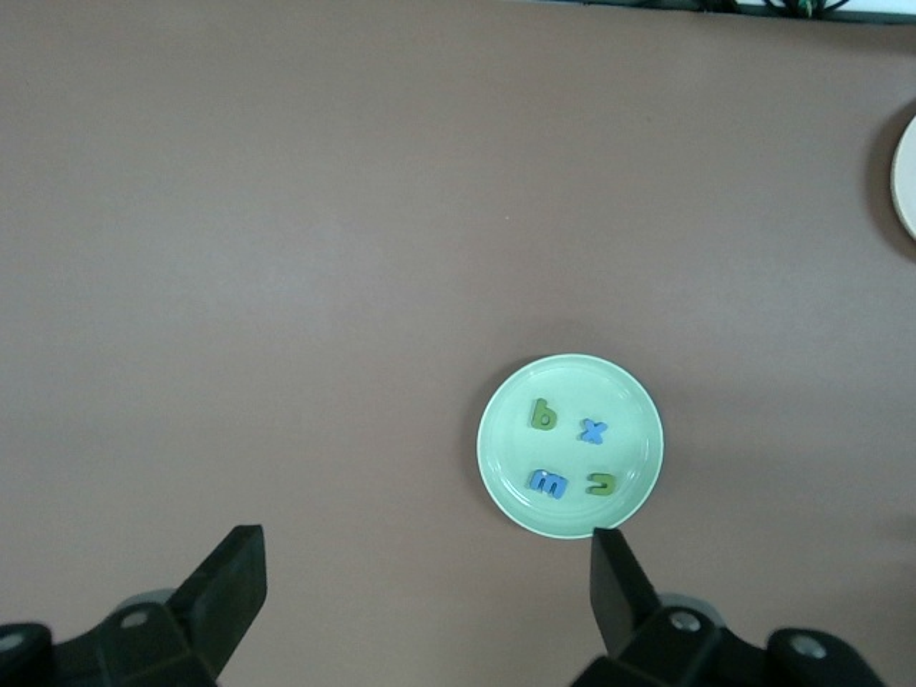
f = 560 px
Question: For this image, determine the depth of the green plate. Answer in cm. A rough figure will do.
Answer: I'd estimate 62 centimetres.

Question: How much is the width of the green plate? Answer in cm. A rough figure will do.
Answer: My estimate is 20 centimetres.

